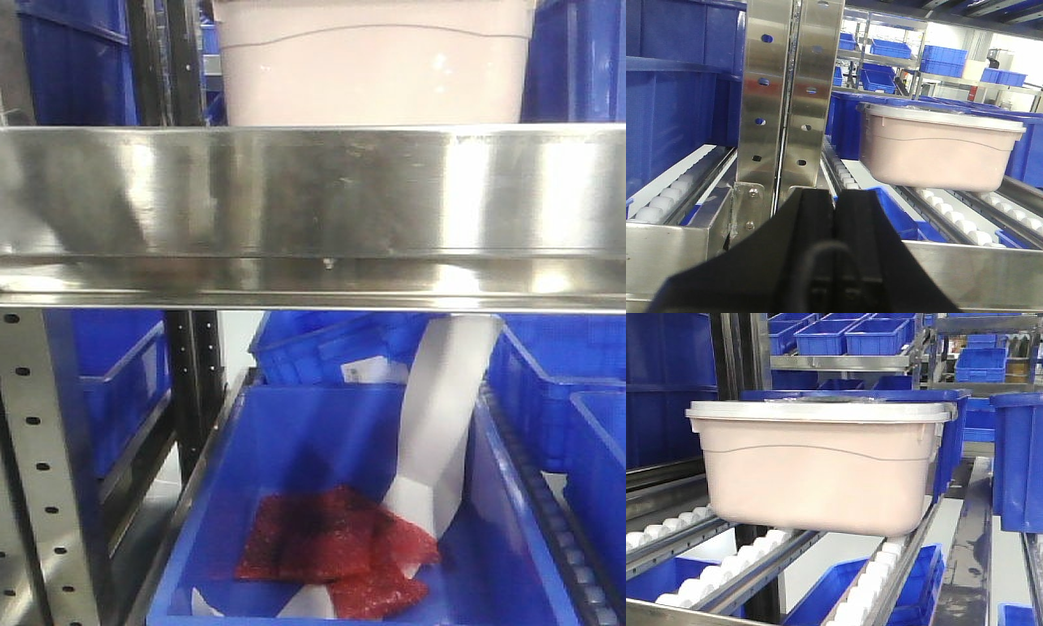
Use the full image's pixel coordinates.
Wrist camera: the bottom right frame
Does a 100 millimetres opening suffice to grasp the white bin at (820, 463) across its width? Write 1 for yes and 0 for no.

0

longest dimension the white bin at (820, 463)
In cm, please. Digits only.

27.7

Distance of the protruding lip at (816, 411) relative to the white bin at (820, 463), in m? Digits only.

0.059

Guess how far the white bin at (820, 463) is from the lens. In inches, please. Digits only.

21.7

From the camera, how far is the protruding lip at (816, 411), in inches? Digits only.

20.5

